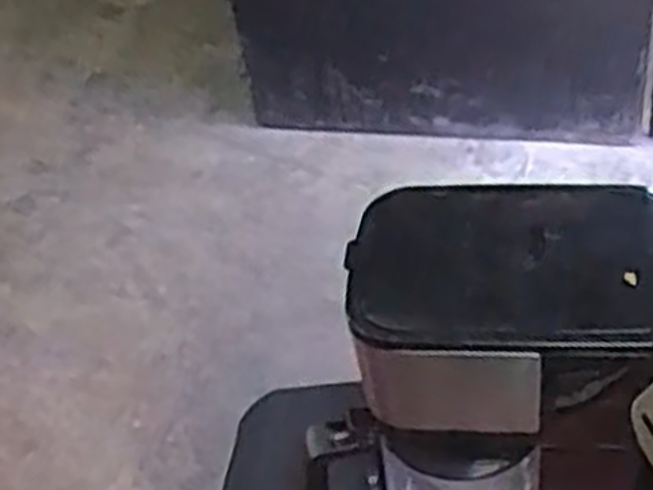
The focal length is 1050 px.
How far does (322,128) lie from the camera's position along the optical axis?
7.495ft

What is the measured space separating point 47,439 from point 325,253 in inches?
23.57

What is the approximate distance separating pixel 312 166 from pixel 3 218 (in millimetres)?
645

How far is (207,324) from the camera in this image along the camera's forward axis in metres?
1.955

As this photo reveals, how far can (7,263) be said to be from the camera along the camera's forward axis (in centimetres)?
215.7

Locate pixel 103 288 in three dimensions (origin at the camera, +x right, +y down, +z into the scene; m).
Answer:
(-0.426, 0.085, 2.061)

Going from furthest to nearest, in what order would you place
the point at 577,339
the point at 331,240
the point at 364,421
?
the point at 331,240, the point at 364,421, the point at 577,339

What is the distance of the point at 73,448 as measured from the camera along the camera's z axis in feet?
5.967

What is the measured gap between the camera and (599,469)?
0.740 m

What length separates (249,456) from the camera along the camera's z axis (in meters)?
0.857

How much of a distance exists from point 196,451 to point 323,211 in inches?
22.82

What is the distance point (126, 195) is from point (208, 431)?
654mm

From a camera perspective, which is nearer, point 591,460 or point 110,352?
point 591,460

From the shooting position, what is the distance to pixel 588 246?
616 mm

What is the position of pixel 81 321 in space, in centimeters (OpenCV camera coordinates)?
(-45.5, 14.6, 201.0)

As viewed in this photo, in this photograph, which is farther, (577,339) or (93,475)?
(93,475)

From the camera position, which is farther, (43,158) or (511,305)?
(43,158)

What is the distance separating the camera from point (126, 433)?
1822 millimetres

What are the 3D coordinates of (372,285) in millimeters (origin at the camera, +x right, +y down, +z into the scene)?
(27, 24, 613)

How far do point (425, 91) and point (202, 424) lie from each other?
83.6cm

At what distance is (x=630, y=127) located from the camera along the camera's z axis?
2.214 m

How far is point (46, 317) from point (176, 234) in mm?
293

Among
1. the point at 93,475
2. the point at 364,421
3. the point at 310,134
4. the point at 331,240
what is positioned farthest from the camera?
the point at 310,134
